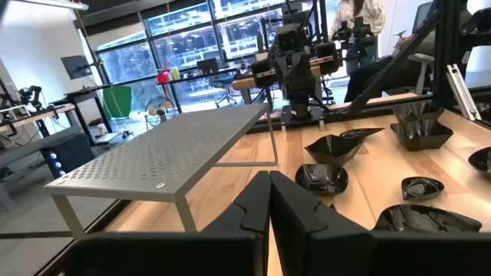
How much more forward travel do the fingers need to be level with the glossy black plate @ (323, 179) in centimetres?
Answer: 27.2 cm
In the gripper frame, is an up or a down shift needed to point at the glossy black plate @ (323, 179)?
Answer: Down
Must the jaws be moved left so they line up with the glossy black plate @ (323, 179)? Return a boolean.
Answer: False
